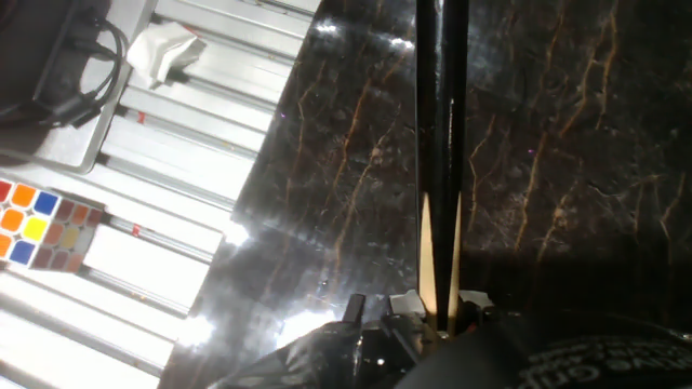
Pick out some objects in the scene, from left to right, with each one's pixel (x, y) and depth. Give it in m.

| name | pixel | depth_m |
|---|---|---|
| Rubik's cube | [40, 229] | 0.346 |
| black electronic device | [45, 45] | 0.392 |
| crumpled white tissue | [159, 49] | 0.409 |

